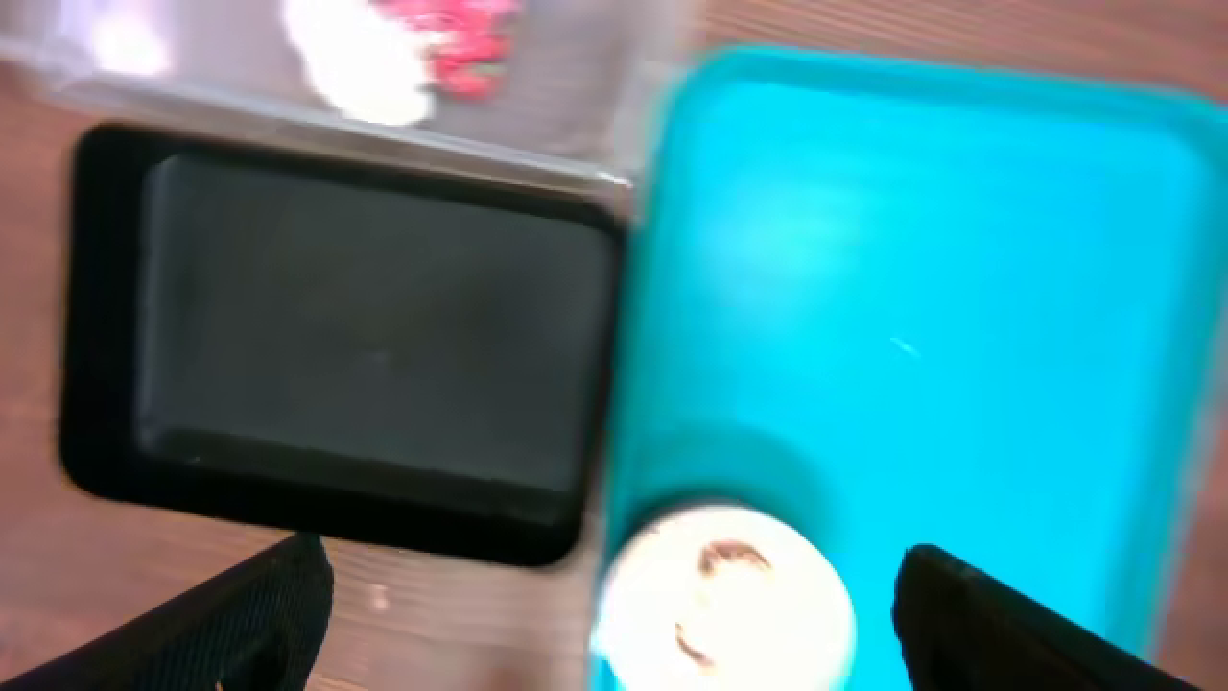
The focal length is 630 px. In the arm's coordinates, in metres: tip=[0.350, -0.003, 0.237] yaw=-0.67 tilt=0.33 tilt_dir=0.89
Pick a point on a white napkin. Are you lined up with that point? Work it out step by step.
White napkin: pixel (355, 70)
Where the gripper would land: (612, 354)
Offset right in the picture ≈ -0.132 m
Offset up in the picture ≈ 0.146 m
Picture right, in the arm's axes = (cos(yaw), sin(yaw)) = (cos(-0.67), sin(-0.67)) = (0.784, -0.621)
Picture up, in the arm's axes = (-sin(yaw), cos(yaw)) = (0.621, 0.784)
Move = offset right × picture right + offset up × picture up = -0.132 × (0.784, -0.621) + 0.146 × (0.621, 0.784) = (-0.013, 0.196) m
Goal = tip + move = (0.350, -0.003) + (-0.013, 0.196) = (0.337, 0.193) m
Distance to move = √((-0.013)² + 0.196²) = 0.196 m
Lined up (within 0.02 m)? 0.196 ≥ 0.02, so no
